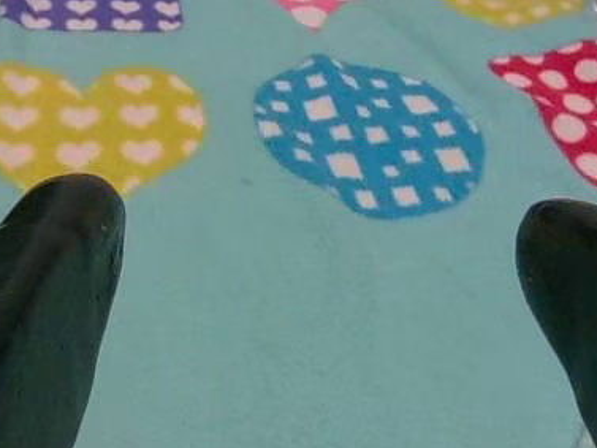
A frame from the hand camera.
What is the distance between the cloth at pixel column 311, row 320 and the point at column 355, row 312, measured point to point? Around 1.9 centimeters, point to point.
The point at column 529, row 141 or the cloth at pixel column 311, row 320: which one is nearer the camera? It's the cloth at pixel column 311, row 320.
Estimate the distance that separates the point at column 290, row 231 and the point at column 146, row 38. About 17.0 centimeters apart.
Is the point at column 434, row 222 out past 20 centimeters from the camera? Yes or no? yes
How big is the depth gap between the point at column 437, row 244 and the point at column 268, row 344? Estimated 5.0 centimeters.
